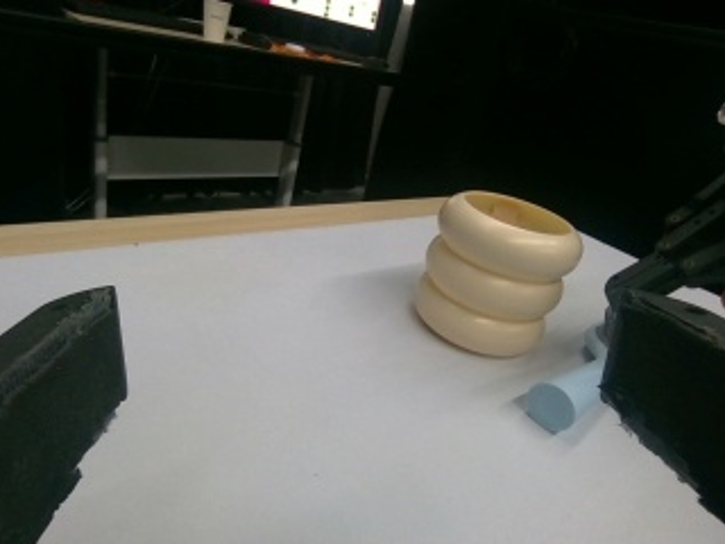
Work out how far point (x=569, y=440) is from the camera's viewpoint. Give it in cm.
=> 31.6 cm from the camera.
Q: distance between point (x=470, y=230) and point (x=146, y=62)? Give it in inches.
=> It's about 61.8 in.
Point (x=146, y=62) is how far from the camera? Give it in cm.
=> It's roughly 153.7 cm from the lens.
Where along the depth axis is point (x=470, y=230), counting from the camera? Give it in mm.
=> It's 341 mm away.
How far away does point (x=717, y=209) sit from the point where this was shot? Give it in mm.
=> Estimated at 320 mm.
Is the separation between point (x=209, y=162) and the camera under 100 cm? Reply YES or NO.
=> NO
